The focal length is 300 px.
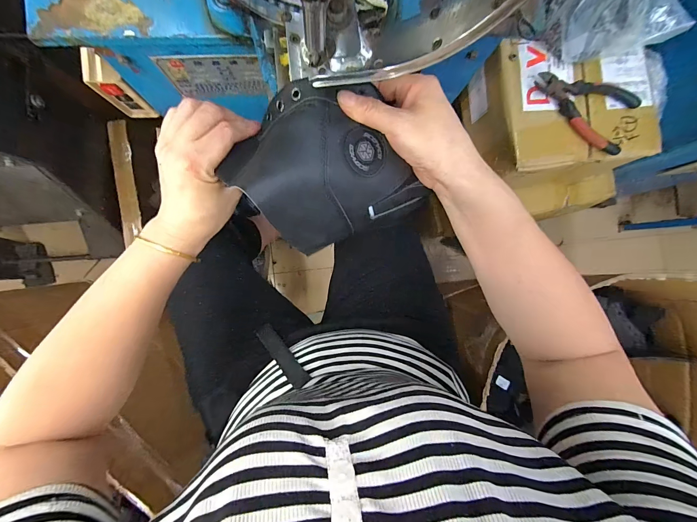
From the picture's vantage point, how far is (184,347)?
0.486 meters

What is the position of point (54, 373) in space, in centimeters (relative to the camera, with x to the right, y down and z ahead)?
(-22.8, 8.7, 23.4)

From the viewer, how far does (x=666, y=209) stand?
3.391 feet

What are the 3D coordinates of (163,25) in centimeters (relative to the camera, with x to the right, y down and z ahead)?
(-20.1, -25.7, 32.8)

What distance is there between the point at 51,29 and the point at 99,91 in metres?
0.119

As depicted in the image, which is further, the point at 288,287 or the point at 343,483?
the point at 288,287

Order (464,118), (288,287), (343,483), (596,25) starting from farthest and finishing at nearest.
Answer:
(288,287)
(464,118)
(596,25)
(343,483)

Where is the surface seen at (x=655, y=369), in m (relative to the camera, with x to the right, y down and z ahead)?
(0.821, 0.290, 0.806)

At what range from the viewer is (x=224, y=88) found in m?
0.430

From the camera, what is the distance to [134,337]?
273 millimetres

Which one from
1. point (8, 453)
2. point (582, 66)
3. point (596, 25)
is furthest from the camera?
point (582, 66)

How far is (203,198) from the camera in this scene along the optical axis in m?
0.257

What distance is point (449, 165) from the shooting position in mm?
230

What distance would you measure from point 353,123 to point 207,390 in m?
0.421

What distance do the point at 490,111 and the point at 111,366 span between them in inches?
22.44

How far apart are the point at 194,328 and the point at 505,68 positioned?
1.986 ft

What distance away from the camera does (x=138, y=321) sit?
272 millimetres

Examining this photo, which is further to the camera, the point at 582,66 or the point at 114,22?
the point at 582,66

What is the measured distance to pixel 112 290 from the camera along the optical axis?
25.8cm

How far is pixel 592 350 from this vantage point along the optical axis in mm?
265

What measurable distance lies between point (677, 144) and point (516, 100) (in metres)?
0.367

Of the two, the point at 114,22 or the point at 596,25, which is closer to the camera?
the point at 114,22

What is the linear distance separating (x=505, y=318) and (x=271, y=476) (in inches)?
9.90
